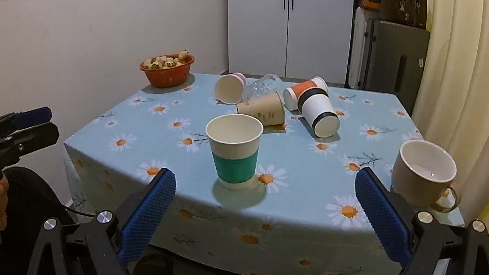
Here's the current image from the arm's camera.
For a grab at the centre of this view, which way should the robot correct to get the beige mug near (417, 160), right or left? right
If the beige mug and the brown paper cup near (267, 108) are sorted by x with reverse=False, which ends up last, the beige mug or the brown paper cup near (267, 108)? the beige mug
